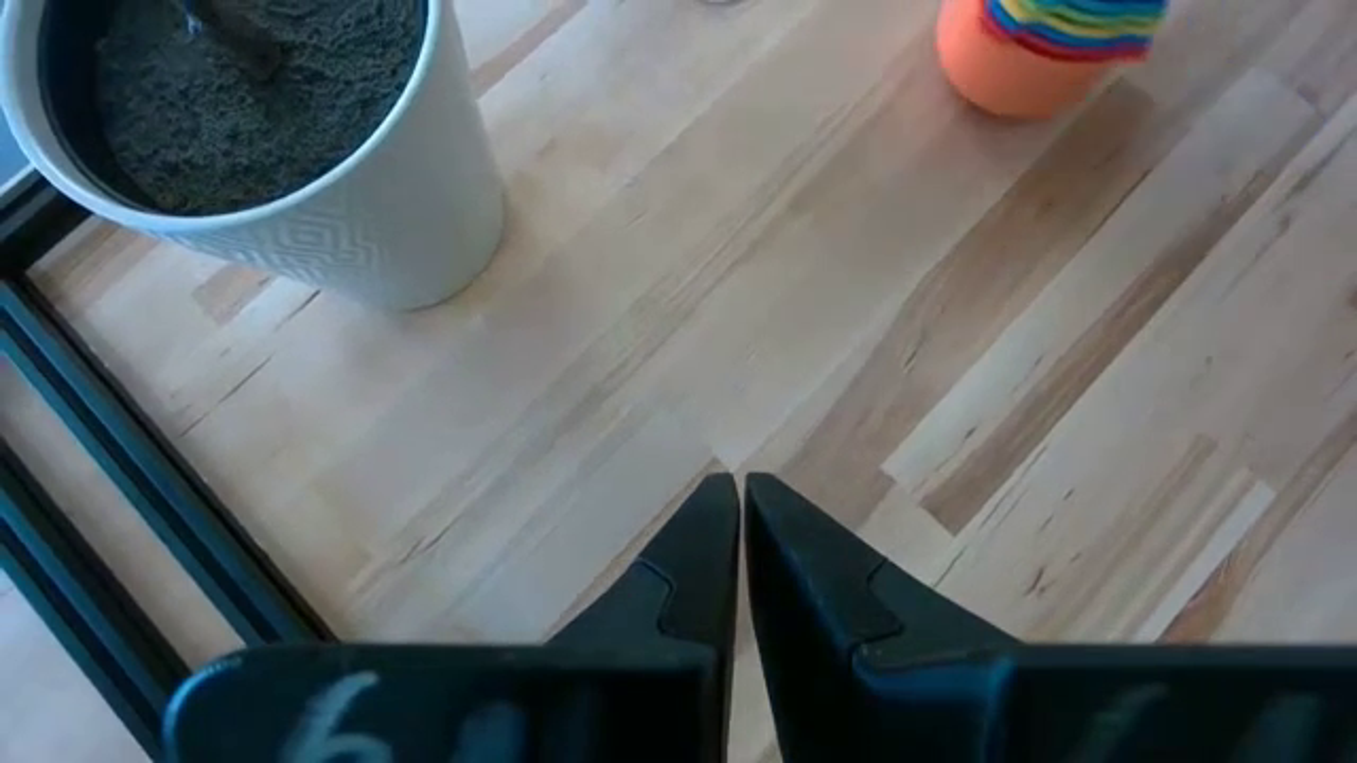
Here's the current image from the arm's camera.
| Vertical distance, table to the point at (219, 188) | 12 centimetres |
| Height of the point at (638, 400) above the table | 0 centimetres |
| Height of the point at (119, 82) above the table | 12 centimetres |
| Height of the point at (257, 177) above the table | 12 centimetres |
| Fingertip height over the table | 20 centimetres |
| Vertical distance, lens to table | 31 centimetres |
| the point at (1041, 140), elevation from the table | 0 centimetres |
